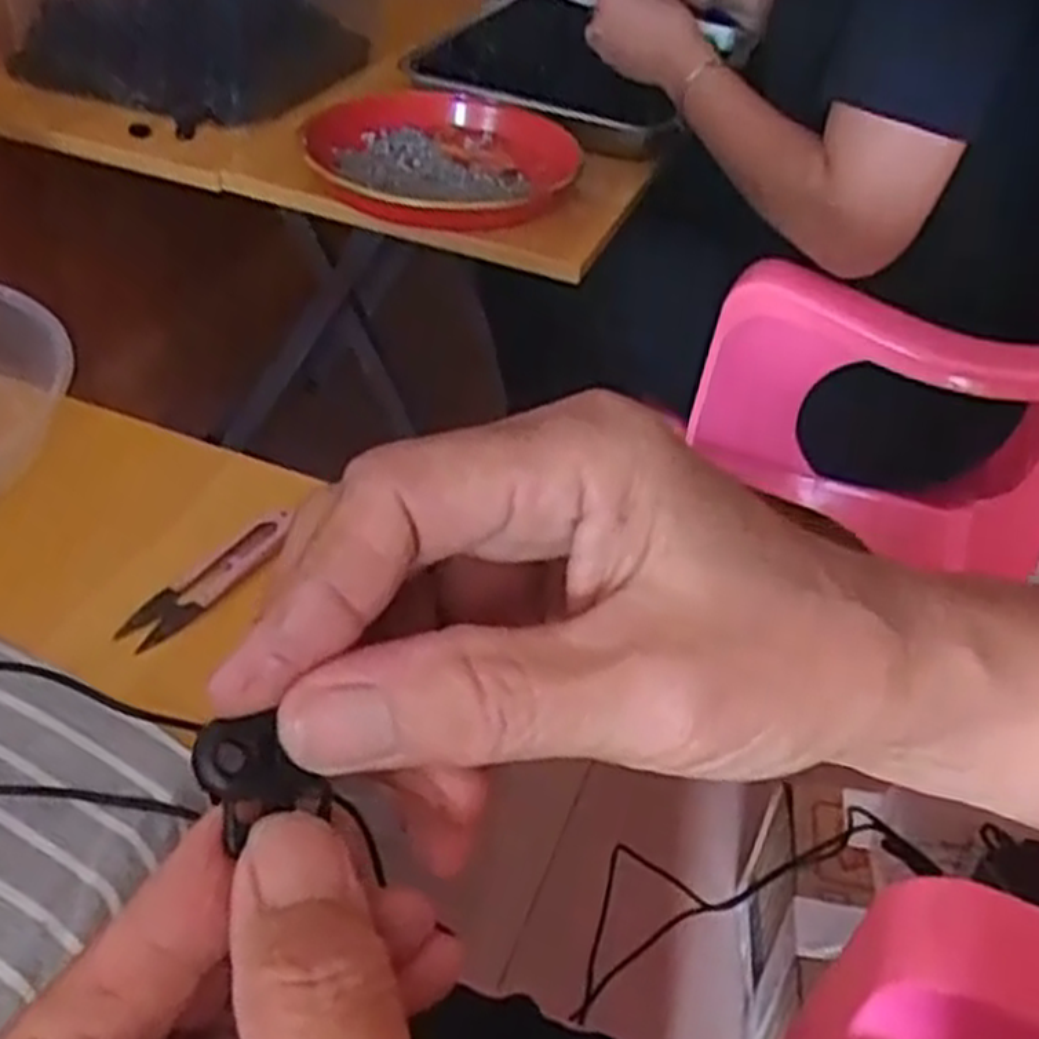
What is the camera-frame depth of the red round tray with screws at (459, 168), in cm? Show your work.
Opposite edges: (303, 140), (577, 176)
Real size across the line of sight ≈ 21.9 cm
Size in the image = √((577 - 303)² + (176 - 140)²) = 276 px
Focal length ≈ 1080 px
Distance = focal length × real size / size in the image = 1080 × 21.9 / 276 = 85.7 cm
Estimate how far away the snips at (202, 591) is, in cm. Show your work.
Opposite edges: (113, 639), (291, 513)
Real size across the line of sight ≈ 10.1 cm
Size in the image = √((291 - 113)² + (639 - 513)²) = 218 px
Distance = focal length × real size / size in the image = 1080 × 10.1 / 218 = 50.0 cm
